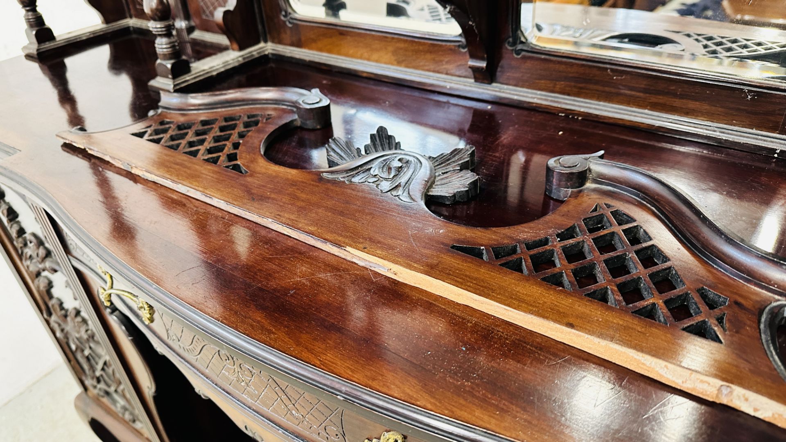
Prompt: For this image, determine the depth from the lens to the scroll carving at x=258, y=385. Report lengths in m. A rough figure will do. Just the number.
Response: 0.73

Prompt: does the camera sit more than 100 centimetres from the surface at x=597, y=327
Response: No.

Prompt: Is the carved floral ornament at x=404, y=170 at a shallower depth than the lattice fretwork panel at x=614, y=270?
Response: No.

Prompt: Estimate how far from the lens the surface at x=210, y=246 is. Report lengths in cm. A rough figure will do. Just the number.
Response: 73

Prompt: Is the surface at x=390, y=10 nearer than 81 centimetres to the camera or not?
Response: No.

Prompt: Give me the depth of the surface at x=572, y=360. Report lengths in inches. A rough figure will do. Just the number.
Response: 23

